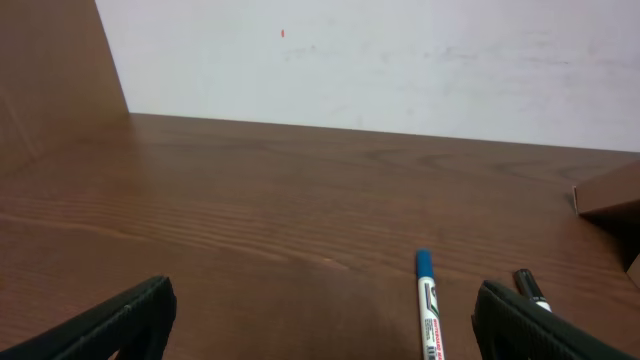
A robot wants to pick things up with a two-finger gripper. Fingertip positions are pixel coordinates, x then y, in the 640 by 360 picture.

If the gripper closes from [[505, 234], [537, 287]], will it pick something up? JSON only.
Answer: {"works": false, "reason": "finger_hits_object"}

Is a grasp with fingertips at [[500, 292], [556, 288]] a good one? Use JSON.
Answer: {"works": true}

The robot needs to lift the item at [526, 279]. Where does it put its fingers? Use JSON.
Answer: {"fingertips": [[508, 288], [547, 291]]}

